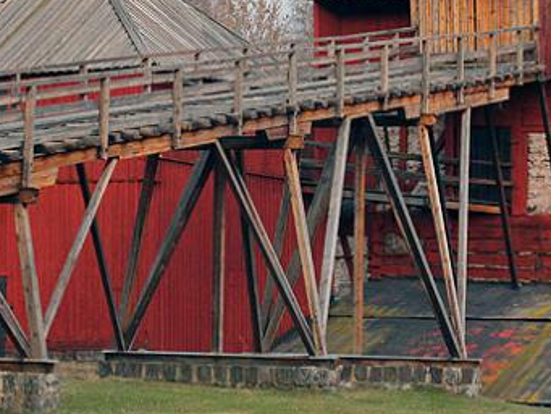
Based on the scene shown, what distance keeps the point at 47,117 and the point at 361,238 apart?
7428 millimetres

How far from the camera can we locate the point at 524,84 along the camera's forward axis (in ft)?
118

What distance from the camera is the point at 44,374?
2128 centimetres

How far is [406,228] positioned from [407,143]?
889 cm

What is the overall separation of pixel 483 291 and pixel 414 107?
7.13 metres

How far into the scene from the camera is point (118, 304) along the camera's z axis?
32.1 metres

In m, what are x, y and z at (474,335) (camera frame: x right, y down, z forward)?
(3.44, 2.23, 33.79)

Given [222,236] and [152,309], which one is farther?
[152,309]

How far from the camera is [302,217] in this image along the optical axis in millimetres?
27240

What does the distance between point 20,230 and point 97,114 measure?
7.69 ft

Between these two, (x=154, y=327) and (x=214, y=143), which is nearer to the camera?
(x=214, y=143)

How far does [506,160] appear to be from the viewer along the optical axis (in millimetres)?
37360

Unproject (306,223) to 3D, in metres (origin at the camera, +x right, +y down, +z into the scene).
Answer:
(0.45, 0.25, 28.33)

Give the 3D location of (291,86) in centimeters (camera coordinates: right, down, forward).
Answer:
(23, -169, 2706)

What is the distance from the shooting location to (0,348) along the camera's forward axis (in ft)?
110

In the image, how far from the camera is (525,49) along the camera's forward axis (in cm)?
3557

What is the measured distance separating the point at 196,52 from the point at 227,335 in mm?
7341

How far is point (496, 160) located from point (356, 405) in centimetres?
1197

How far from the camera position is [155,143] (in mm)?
24879

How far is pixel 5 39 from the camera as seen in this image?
3461 cm
